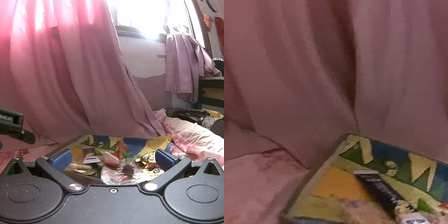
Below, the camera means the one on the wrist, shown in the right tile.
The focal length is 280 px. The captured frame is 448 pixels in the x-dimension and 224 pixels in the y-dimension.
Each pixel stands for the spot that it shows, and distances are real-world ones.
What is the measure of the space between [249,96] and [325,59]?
156mm

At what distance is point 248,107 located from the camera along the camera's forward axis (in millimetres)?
466

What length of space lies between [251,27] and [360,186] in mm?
304

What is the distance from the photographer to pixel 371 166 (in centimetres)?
47.3

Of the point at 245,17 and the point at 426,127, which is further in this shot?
the point at 426,127

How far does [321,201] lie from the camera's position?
372 millimetres

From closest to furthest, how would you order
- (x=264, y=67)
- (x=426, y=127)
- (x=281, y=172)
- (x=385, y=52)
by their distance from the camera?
(x=281, y=172)
(x=264, y=67)
(x=385, y=52)
(x=426, y=127)

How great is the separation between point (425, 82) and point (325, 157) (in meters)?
0.28

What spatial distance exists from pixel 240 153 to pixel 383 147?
25.2 centimetres

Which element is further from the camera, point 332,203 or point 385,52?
point 385,52

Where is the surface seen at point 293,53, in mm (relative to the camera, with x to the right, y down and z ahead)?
(-73, -104, 479)

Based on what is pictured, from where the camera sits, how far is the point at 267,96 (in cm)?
47.1

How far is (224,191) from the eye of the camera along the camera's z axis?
34.2 cm

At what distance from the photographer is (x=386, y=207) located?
347 millimetres

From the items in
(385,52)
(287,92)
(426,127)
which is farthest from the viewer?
(426,127)

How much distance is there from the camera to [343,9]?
1.551 ft

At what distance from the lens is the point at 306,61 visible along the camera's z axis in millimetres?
494

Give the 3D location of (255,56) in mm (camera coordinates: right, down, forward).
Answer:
(-128, -93, 429)

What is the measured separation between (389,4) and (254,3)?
25.2 cm

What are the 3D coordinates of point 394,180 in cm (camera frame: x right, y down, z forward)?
(9.8, 11.3, 44.7)

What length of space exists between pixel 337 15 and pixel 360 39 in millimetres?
64

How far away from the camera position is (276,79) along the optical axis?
0.47 m
